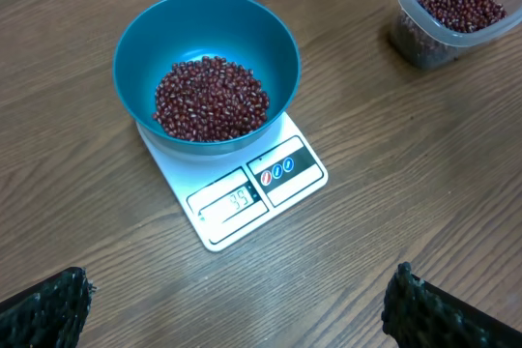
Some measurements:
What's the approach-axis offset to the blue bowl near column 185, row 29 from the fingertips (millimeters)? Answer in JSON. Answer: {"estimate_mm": 297}
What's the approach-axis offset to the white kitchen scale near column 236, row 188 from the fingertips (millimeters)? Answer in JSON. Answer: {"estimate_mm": 217}
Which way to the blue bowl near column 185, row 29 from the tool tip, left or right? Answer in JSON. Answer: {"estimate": "left"}
